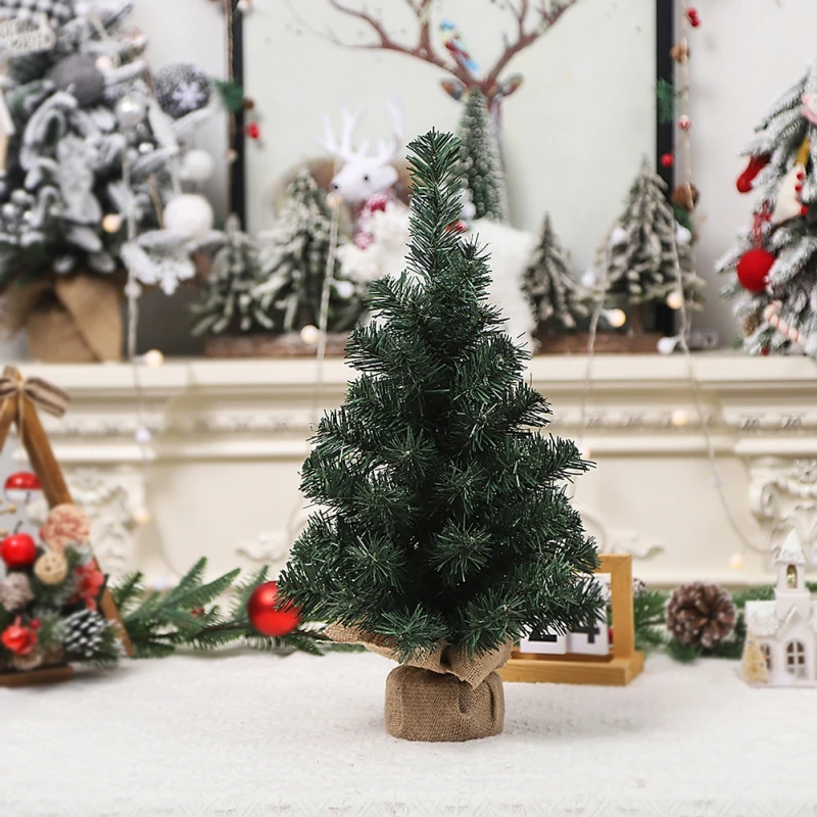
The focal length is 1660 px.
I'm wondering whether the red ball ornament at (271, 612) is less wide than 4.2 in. Yep
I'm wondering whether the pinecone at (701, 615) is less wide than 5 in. Yep
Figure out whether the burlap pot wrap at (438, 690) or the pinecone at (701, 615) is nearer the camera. The burlap pot wrap
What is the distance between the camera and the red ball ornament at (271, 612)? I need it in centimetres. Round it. 160 cm
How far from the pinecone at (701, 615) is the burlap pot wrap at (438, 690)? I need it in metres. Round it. 0.38 m
